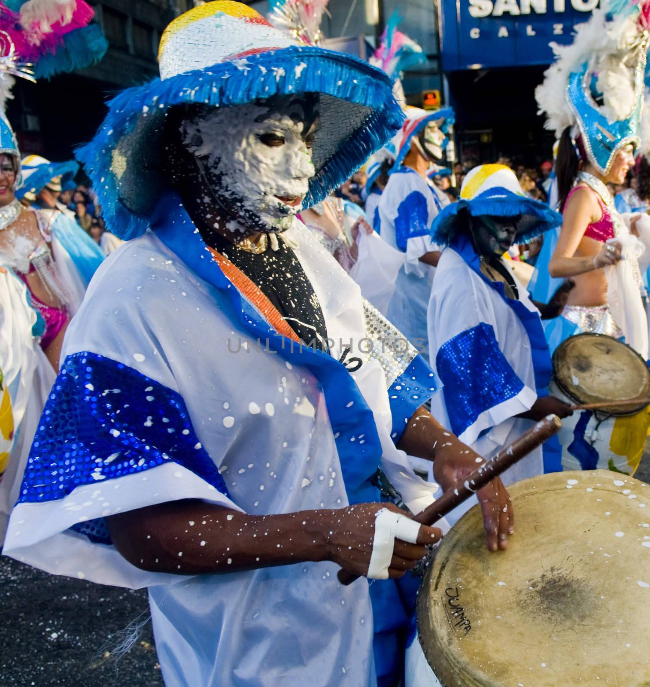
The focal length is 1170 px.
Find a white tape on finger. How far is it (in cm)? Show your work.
Position in the image: (387, 539)
Edge pixels: (371, 579), (402, 513)
Size in pixels = sqrt((402 - 371)^2 + (579 - 513)^2) = 73 px
Actual size ≈ 10.2 cm
Distance = focal length * actual size / size in pixels = 1170 * 10.2 / 73 = 163.5 cm
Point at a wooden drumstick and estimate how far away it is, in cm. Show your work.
Position in the image: (481, 477)
Edge pixels: (341, 582), (558, 419)
Size in pixels = sqrt((558 - 341)^2 + (582 - 419)^2) = 271 px
Actual size ≈ 37.9 cm
Distance = focal length * actual size / size in pixels = 1170 * 37.9 / 271 = 163.6 cm
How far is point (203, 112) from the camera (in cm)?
186.8
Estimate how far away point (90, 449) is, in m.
1.659
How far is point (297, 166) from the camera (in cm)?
188.9
